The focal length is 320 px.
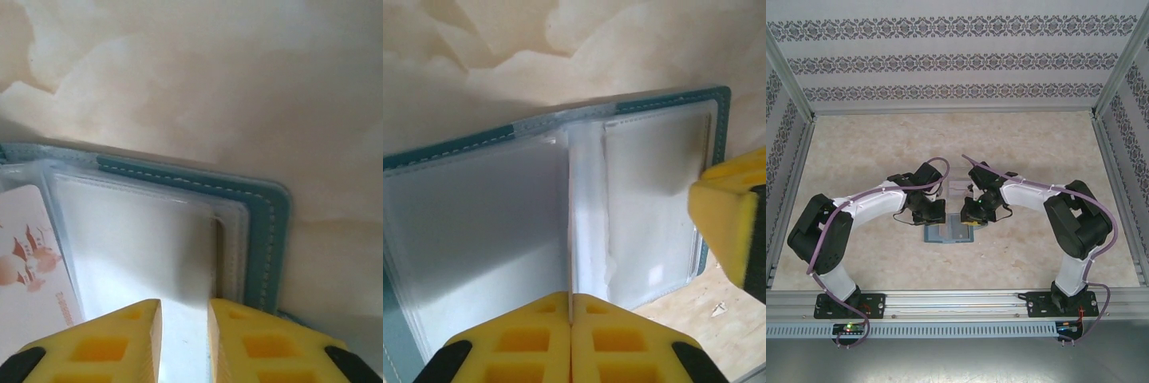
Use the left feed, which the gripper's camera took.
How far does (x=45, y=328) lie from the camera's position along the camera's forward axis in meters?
0.118

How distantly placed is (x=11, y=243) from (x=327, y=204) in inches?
3.89

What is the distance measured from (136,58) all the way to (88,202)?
1.84 inches

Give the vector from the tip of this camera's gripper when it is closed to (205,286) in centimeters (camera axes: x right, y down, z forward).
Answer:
(0.6, -0.8, 0.0)

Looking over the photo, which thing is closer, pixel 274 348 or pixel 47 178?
pixel 274 348

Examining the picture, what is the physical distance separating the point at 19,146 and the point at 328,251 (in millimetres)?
108

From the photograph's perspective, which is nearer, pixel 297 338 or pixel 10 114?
pixel 297 338

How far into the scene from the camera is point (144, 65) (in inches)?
3.07

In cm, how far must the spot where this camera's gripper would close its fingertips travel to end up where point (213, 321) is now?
1.5

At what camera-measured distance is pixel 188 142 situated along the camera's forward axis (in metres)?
0.082

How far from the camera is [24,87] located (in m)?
0.101

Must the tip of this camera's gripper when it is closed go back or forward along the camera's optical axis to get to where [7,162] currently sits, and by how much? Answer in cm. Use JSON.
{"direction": "forward", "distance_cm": 2.6}

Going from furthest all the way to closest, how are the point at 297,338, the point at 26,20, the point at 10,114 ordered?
the point at 10,114, the point at 26,20, the point at 297,338

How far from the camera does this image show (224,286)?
0.091 metres

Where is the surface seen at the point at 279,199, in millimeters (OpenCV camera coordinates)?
(21, 2, 76)

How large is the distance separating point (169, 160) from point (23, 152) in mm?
62

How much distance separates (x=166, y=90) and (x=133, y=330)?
0.057 meters

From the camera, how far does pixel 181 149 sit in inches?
3.30

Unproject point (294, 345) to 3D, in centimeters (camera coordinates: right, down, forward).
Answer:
(2.2, 3.2, 6.6)

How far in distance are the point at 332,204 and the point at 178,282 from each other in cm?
5.1

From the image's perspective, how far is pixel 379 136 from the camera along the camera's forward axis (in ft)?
0.203

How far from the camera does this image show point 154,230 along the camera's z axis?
9.3cm

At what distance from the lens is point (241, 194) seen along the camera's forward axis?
3.12 inches

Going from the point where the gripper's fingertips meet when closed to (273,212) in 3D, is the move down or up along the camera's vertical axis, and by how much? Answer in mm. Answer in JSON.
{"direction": "up", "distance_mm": 31}

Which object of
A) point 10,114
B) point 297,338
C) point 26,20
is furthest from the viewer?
point 10,114

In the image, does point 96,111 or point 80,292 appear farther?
point 80,292

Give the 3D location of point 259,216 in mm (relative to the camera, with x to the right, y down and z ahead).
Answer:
(17, 6, 79)
